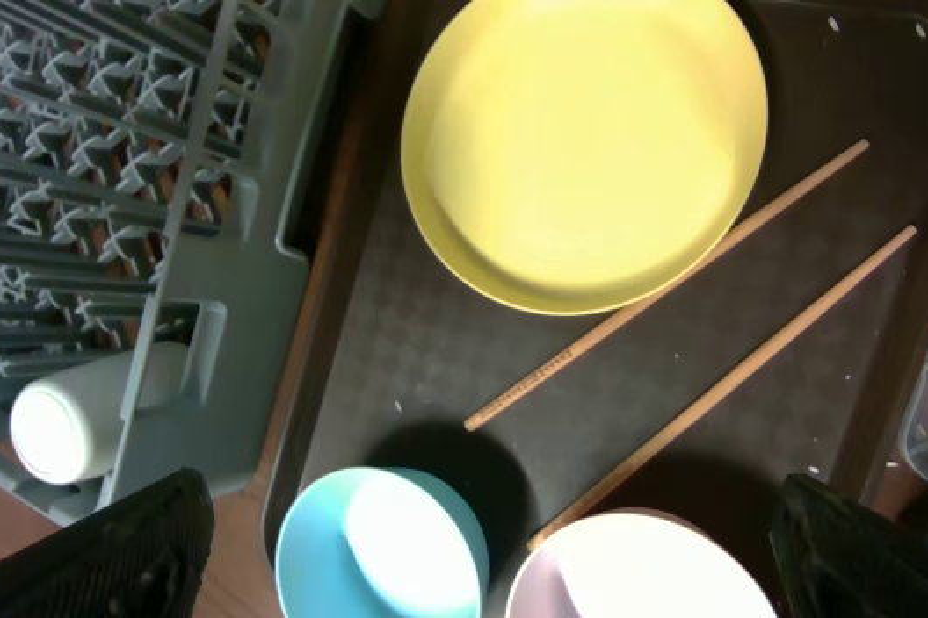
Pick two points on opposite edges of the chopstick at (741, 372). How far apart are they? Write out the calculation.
Actual size ≈ 23.8 cm
Edge pixels: (532, 548), (913, 229)
Size in the image = √((913 - 532)² + (548 - 229)²) = 497 px
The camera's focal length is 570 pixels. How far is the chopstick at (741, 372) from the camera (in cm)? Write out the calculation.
Distance = focal length × actual size / size in the image = 570 × 23.8 / 497 = 27.3 cm
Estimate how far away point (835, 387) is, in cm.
26.1
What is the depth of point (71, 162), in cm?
42.1
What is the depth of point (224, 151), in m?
0.289
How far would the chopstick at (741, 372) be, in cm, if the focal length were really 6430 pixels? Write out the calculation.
Distance = focal length × actual size / size in the image = 6430 × 23.8 / 497 = 307.9 cm
